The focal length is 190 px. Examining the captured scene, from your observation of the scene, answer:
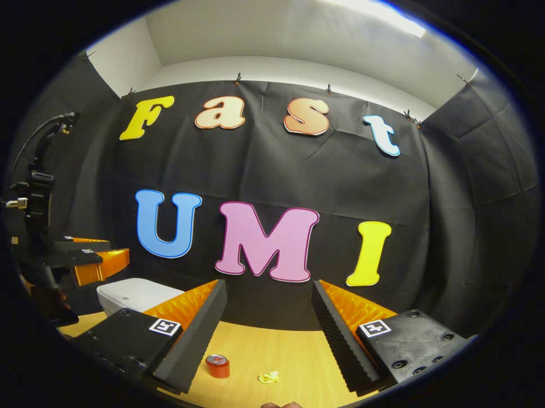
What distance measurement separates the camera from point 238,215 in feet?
1.872

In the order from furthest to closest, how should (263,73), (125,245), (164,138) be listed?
(263,73), (164,138), (125,245)

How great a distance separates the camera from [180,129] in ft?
2.099

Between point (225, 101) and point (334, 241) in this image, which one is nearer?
point (334, 241)

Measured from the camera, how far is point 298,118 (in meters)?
0.706

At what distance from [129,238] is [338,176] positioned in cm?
85.2

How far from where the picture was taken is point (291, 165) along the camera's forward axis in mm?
626

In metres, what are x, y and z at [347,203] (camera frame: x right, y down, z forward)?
(0.261, -0.002, 0.598)

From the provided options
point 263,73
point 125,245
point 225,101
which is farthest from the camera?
point 263,73

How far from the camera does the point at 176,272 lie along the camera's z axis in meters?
0.554

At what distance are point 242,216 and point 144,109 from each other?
2.618 ft

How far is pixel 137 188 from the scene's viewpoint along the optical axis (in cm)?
57.5

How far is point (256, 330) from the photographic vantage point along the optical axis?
55.1 cm

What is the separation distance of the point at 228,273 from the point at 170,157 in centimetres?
54.0

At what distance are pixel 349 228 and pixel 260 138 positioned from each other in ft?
1.612

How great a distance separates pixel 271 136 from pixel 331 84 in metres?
0.708

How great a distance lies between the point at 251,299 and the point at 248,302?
0.80 inches

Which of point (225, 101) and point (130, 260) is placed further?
point (225, 101)

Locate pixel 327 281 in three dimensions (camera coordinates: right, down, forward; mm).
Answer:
(194, 301, 554)

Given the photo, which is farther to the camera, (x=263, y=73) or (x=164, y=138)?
(x=263, y=73)

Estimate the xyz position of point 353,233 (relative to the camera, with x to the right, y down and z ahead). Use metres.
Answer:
(0.281, 0.113, 0.578)

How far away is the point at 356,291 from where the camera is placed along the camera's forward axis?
1.814 ft

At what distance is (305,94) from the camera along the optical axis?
768mm
